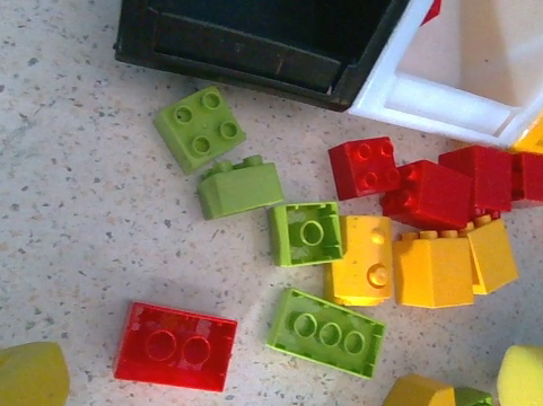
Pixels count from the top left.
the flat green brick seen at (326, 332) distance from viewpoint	9 inches
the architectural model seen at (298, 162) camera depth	architectural model not visible
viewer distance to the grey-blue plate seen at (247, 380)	not visible
